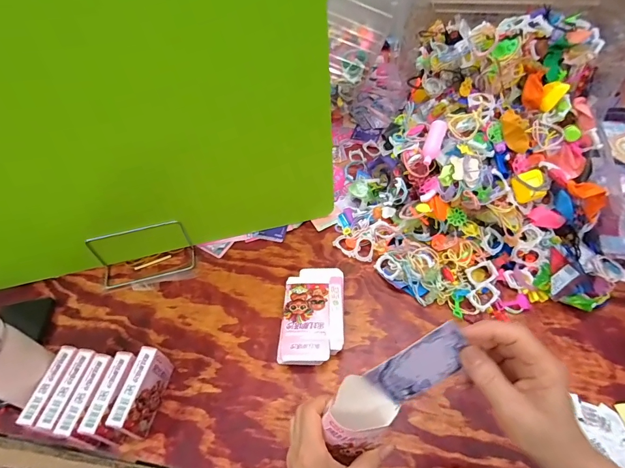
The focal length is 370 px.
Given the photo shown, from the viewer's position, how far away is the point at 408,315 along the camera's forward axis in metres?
0.541

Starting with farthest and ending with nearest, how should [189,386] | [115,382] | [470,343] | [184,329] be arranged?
[184,329]
[189,386]
[115,382]
[470,343]

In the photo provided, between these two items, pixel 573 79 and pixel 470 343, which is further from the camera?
pixel 573 79

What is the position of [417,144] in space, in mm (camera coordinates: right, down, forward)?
(172, -147, 599)

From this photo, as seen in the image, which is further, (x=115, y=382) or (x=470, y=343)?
(x=115, y=382)

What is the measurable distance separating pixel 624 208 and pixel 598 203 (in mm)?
58

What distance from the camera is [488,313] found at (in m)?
0.528

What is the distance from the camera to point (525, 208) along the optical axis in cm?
57.0

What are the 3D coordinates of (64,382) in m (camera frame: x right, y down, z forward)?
(-0.300, 0.181, 0.443)

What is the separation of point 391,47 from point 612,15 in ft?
1.672

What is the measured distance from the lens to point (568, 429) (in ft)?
0.908

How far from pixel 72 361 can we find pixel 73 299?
0.173 meters

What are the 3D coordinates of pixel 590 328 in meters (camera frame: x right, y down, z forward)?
(0.383, 0.131, 0.504)

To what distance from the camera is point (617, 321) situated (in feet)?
1.691

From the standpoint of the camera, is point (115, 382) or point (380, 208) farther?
point (380, 208)

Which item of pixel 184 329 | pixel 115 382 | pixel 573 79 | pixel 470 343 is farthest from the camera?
pixel 573 79

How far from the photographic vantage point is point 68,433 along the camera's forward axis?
0.407m

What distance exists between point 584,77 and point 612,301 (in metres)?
0.357

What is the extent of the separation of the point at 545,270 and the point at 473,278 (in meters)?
0.099

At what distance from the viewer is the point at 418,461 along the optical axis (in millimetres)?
421

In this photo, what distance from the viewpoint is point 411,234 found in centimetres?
60.4

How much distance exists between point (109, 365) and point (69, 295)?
21.8cm

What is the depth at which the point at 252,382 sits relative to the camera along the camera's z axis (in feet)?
1.619
